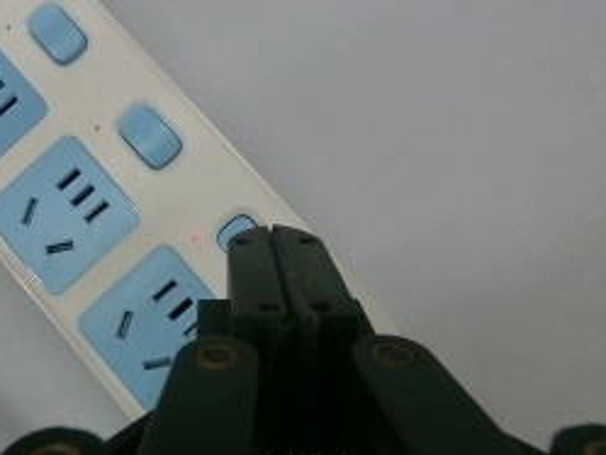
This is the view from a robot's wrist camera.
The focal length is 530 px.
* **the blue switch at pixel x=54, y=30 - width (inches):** 0.4
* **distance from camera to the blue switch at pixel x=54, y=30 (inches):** 6.0
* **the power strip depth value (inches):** 5.8
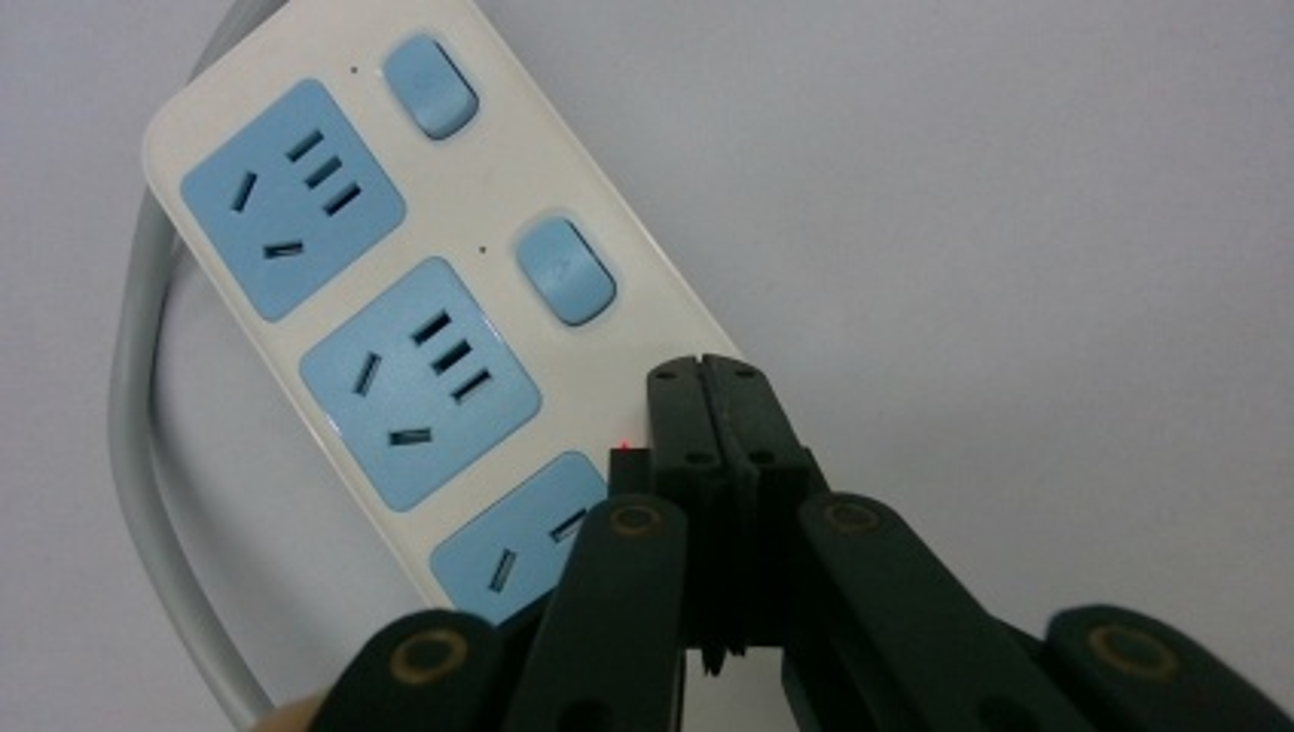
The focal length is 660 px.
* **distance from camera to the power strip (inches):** 4.5
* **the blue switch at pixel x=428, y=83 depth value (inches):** 4.6
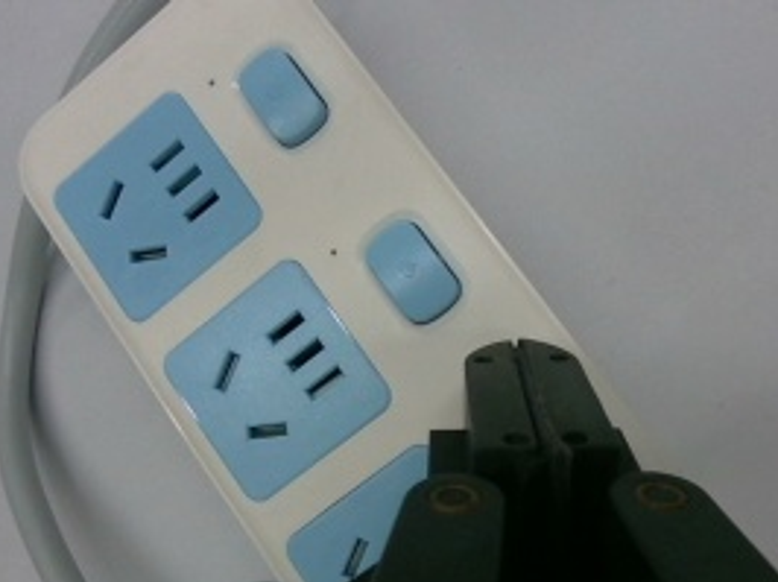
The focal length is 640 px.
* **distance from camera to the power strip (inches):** 4.6
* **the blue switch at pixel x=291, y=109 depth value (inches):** 4.6
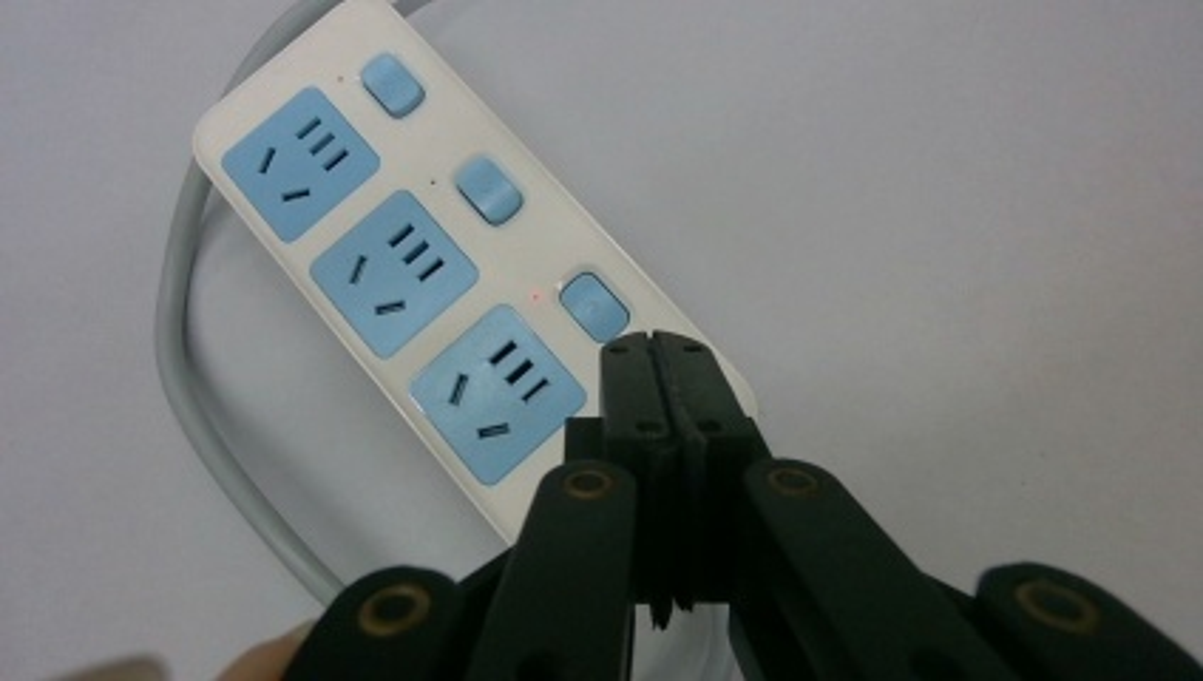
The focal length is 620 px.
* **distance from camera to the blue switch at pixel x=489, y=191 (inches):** 6.3
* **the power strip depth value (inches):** 6.3
